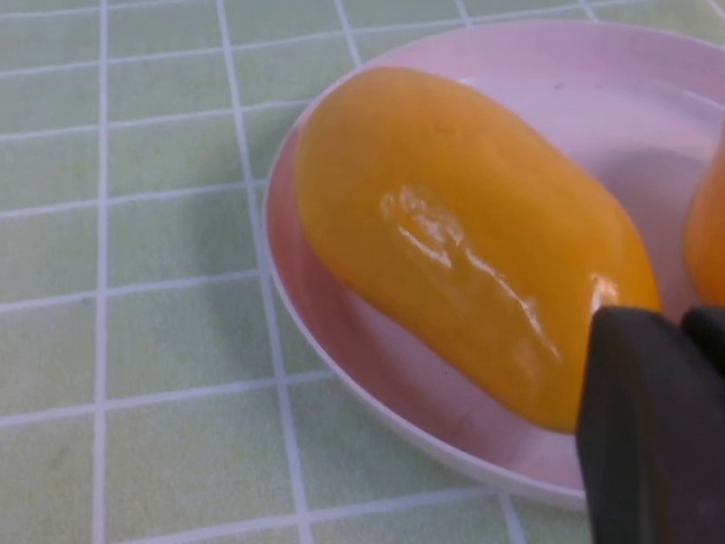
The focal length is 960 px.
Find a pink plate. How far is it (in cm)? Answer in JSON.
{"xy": [630, 99], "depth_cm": 33.6}
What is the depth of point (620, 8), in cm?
38.3
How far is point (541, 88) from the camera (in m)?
0.343
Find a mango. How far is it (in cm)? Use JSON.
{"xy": [439, 205], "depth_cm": 23.3}
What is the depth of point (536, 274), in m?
0.218
